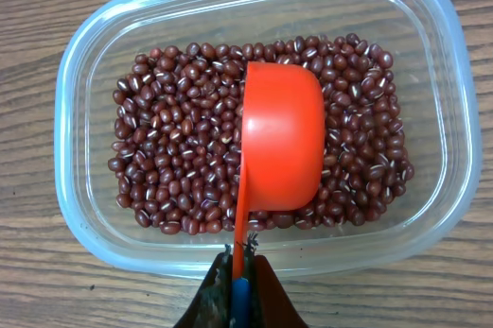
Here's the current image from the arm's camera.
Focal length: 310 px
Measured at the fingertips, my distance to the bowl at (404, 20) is 17 centimetres.
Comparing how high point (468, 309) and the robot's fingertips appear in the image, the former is lower.
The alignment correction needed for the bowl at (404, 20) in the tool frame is 9 centimetres to the right and 7 centimetres up.
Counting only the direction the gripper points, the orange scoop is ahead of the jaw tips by 2 centimetres.
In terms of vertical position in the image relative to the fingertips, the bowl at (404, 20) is further up.
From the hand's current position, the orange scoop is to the right.
